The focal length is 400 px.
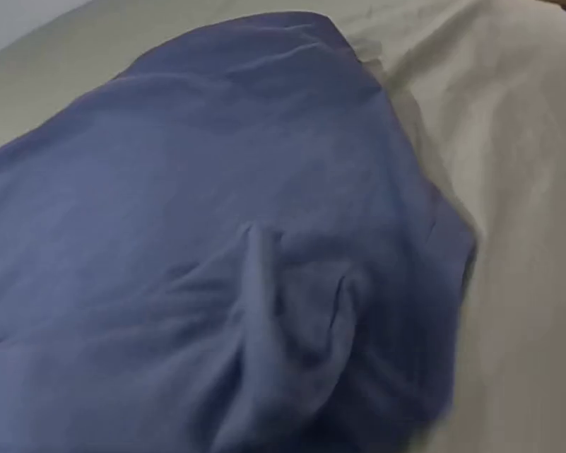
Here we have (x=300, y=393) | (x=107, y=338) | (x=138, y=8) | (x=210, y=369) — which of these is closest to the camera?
(x=300, y=393)

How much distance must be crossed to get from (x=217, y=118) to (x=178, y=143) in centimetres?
2.8

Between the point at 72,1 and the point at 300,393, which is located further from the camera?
the point at 72,1

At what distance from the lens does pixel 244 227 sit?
18.7cm

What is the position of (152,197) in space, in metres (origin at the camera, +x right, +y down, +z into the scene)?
(-0.074, -0.018, 0.223)

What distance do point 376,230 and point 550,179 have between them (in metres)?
0.104

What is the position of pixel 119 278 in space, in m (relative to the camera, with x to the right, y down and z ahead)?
(-0.084, 0.023, 0.194)

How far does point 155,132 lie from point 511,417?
0.820ft

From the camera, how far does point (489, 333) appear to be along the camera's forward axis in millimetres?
137

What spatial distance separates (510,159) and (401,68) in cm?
11.8

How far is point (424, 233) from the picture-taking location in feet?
0.550

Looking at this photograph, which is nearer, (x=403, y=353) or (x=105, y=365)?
(x=403, y=353)

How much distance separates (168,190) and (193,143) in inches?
1.41

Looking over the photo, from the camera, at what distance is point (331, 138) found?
0.216 metres

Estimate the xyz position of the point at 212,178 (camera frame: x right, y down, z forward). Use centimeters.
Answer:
(-3.9, -2.7, 21.9)

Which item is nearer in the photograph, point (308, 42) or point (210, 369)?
point (210, 369)

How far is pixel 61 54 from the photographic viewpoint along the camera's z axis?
547mm

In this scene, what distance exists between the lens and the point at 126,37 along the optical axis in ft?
1.574

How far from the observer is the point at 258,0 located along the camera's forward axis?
45.4 centimetres

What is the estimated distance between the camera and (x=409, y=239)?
16.8 centimetres

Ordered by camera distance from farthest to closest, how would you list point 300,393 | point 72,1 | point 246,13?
1. point 72,1
2. point 246,13
3. point 300,393

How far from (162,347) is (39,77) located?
0.523 m

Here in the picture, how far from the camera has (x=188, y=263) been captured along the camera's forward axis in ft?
0.613
